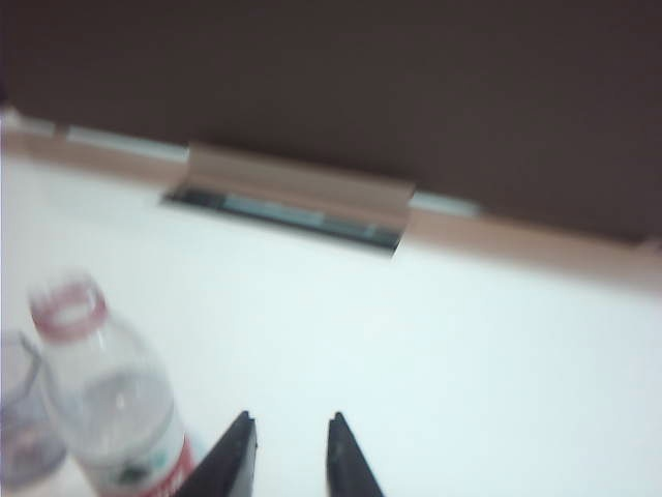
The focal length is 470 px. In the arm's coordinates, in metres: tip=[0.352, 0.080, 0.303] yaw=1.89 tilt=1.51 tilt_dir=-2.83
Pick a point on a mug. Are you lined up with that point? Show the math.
Mug: at (27, 415)
Spot straight below the gripper: below the image
Gap right in the image ≈ -0.209 m
Gap up in the image ≈ 0.146 m
Image right, in the arm's axes = (cos(yaw), sin(yaw)) = (cos(1.89), sin(1.89)) = (-0.314, 0.949)
Image up, in the arm's axes = (-sin(yaw), cos(yaw)) = (-0.949, -0.314)
Move = gap right × image right + gap up × image up = -0.209 × (-0.314, 0.949) + 0.146 × (-0.949, -0.314) = (-0.073, -0.244) m
New position = tip + move = (0.352, 0.080) + (-0.073, -0.244) = (0.279, -0.164) m
Distance to move = √((-0.073)² + (-0.244)²) = 0.255 m
Lined up (within 0.02 m)? 0.255 ≥ 0.02, so no
